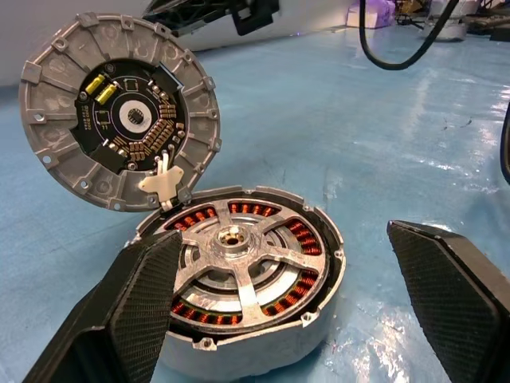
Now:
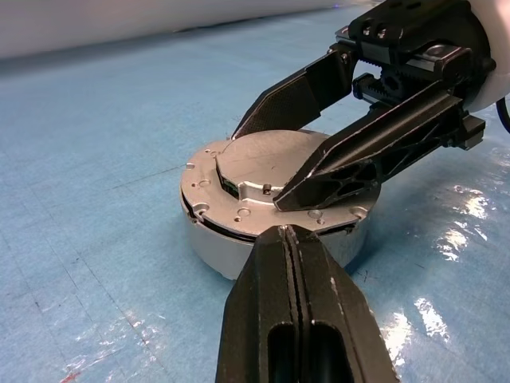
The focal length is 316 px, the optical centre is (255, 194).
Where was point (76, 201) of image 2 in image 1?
[3, 272]
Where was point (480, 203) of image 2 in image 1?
hidden
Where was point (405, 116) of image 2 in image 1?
moved
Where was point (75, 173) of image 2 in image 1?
[6, 235]
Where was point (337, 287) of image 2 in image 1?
on the gripper
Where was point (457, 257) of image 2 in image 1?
hidden
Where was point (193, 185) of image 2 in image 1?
hidden
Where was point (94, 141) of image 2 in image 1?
[34, 193]
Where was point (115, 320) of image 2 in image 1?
out of view
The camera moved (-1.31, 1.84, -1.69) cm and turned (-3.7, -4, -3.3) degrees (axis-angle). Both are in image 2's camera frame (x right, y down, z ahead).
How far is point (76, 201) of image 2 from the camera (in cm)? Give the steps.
Match in image 1: (3, 272)
Lens distortion: too large to triangulate
Estimated depth ≈ 19.2 cm
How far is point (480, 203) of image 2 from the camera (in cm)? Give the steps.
Match in image 1: hidden, so can't triangulate
Estimated depth ≈ 19.0 cm
